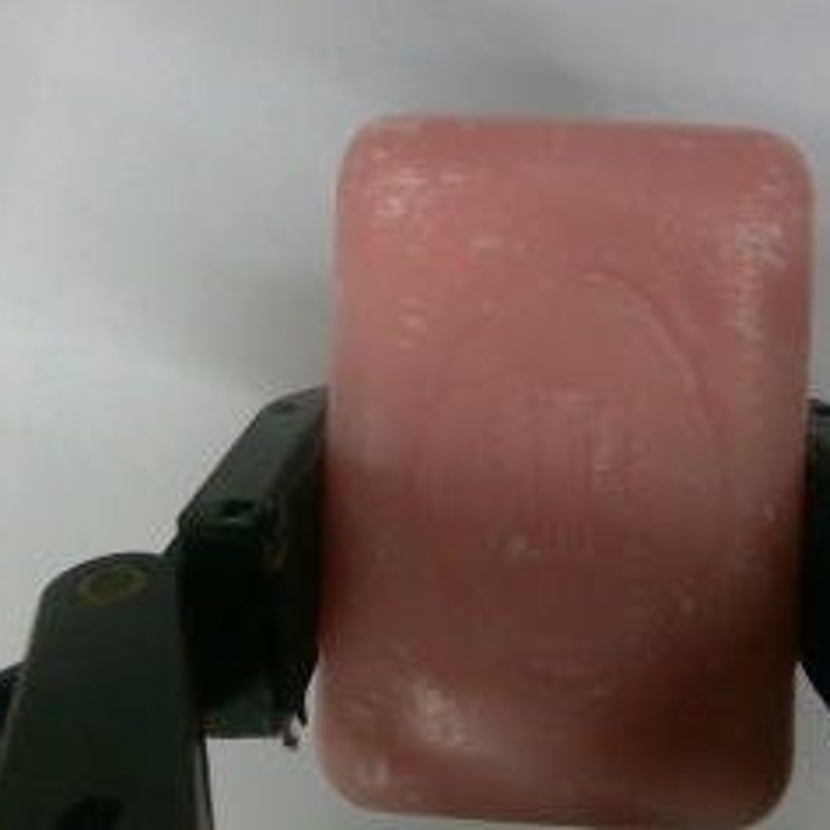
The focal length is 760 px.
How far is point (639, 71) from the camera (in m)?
0.14
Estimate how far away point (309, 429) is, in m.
0.09
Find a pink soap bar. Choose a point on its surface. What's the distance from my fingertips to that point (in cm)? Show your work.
Where the fingertips would meet: at (527, 467), depth ≈ 11.2 cm
Pink soap bar: at (565, 432), depth ≈ 8.0 cm
Ahead = object depth - fingertip depth = 8.0 - 11.2 = -3.2 cm
Right of the fingertips ≈ 0.1 cm
Down from the fingertips ≈ -0.6 cm
Distance = sqrt(ahead^2 + right^2 + down^2) = sqrt((-3.2)^2 + 0.1^2 + (-0.6)^2) = 3.3 cm
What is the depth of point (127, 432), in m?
0.14
